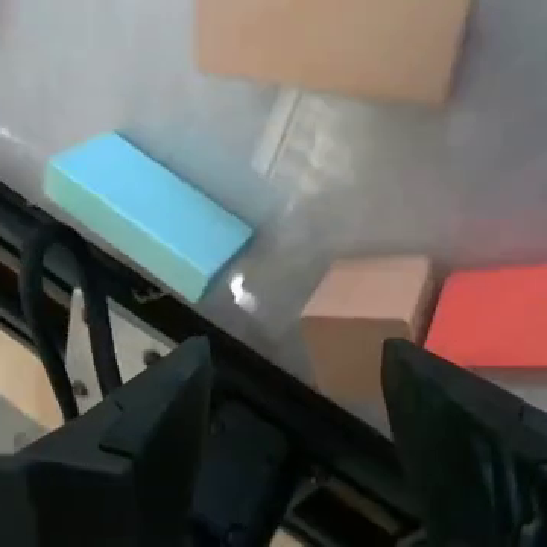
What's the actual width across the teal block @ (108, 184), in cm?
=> 2.9 centimetres.
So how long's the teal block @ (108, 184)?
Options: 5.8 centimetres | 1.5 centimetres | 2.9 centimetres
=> 5.8 centimetres
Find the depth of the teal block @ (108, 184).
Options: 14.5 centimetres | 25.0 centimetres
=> 14.5 centimetres
